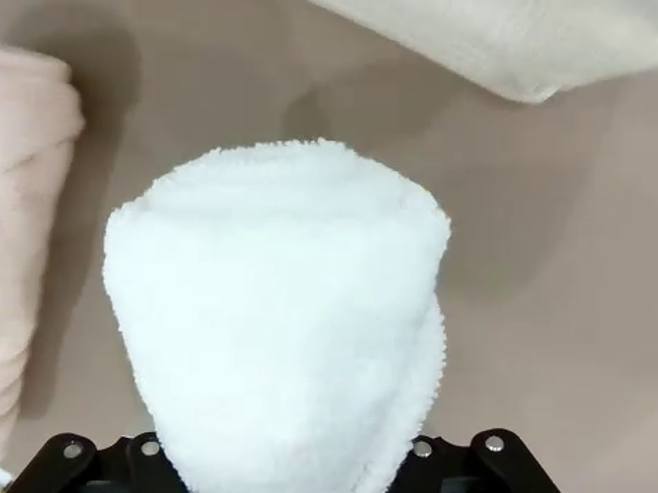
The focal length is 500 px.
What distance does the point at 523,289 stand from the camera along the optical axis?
0.725ft

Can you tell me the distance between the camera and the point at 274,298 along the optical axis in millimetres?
84

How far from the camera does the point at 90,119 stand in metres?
0.197

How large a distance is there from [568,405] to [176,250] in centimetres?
23.5

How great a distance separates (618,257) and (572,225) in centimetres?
3.3

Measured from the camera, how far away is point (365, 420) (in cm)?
9.3

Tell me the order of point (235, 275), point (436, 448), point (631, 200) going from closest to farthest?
point (235, 275) → point (436, 448) → point (631, 200)

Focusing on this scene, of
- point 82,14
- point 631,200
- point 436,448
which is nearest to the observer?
point 436,448

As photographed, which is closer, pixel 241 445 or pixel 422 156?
pixel 241 445

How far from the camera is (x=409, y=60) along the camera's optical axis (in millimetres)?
194

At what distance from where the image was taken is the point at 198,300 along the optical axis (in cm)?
8.5

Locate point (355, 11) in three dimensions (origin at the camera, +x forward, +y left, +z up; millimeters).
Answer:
(184, -12, 93)

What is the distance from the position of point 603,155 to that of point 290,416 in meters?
0.191

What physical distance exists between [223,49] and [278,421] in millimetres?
158

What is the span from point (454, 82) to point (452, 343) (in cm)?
11.7

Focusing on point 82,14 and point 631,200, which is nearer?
point 82,14

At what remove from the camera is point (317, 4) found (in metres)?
0.186

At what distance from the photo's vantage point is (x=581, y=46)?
122 millimetres

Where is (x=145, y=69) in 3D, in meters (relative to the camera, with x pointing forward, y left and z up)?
(0.193, 0.076, 0.075)

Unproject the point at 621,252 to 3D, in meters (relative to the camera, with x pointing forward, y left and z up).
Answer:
(0.217, -0.144, -0.002)

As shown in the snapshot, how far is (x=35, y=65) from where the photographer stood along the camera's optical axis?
154 mm

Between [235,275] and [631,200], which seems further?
[631,200]

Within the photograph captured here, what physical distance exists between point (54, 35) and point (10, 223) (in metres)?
0.092
